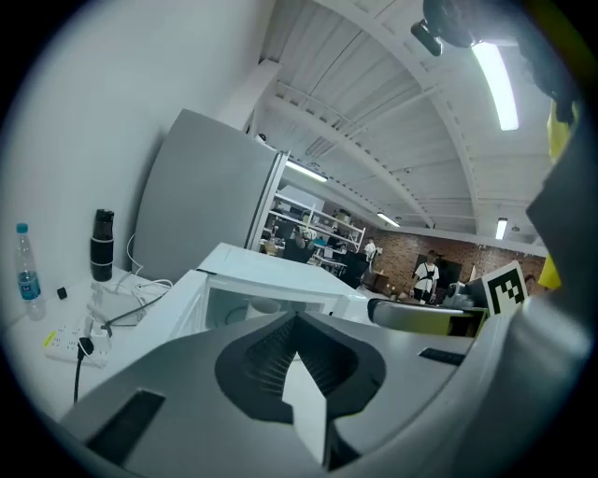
Q: Say whether the surface at (x=284, y=158) is located less than 0.4 m from the camera that shot this.
A: Nope.
Q: what's the real distance the surface at (x=411, y=239) to the surface at (x=374, y=168)
Reply in plain English.
A: Best guess: 3.61 m.
Q: How far back from the lens is the surface at (x=411, y=239)? Reply in plain English.
A: 4.45 m from the camera.
Q: Which is at less depth: the surface at (x=245, y=272) or the surface at (x=285, y=175)? Reply in plain English.
A: the surface at (x=245, y=272)
